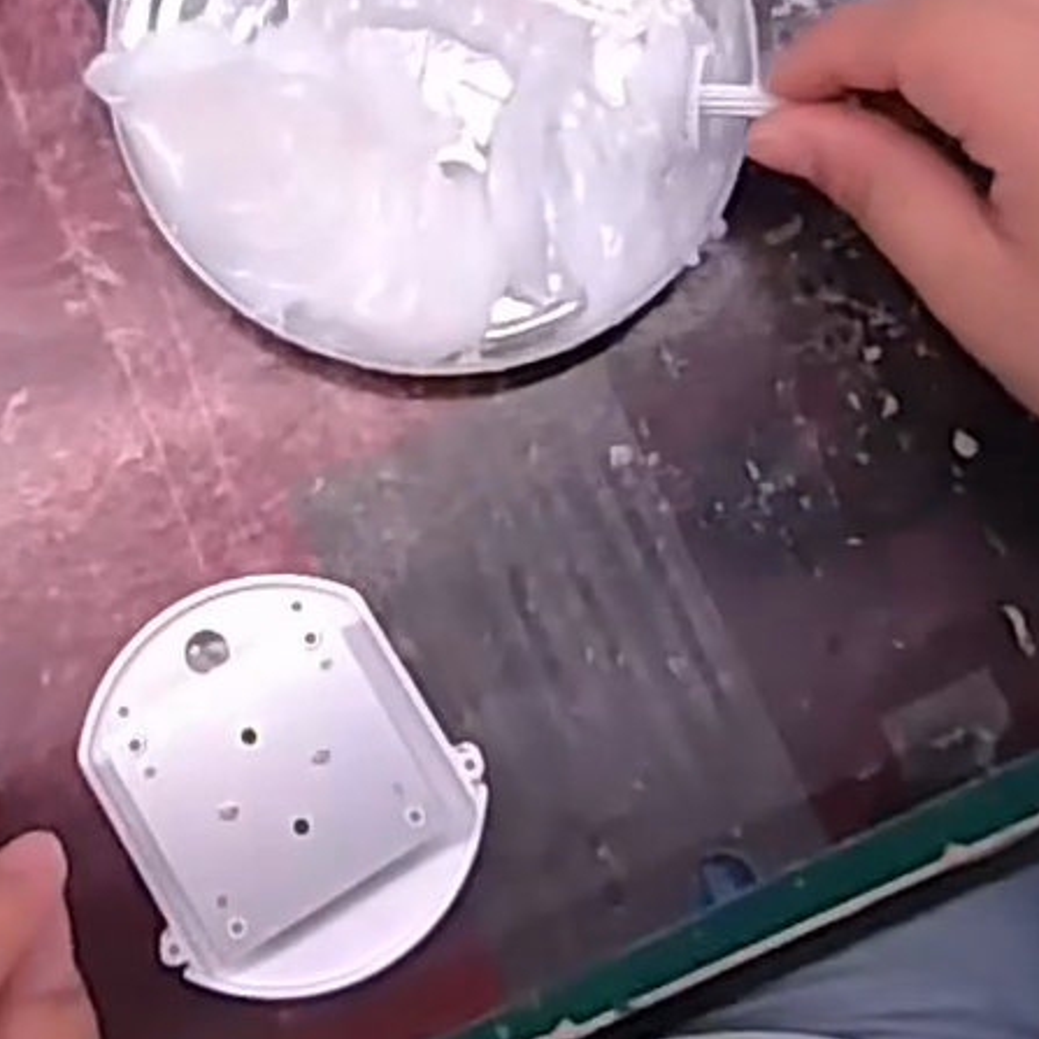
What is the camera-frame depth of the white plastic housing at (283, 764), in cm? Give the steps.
Edges: (283, 575), (283, 1002)
Physical span across the view: about 7.7 cm
Span in pixels = 1002 - 575 = 427 px
Focal length: about 1510 px
Distance = focal length * physical span / span in pixels = 1510 * 7.7 / 427 = 27.2 cm
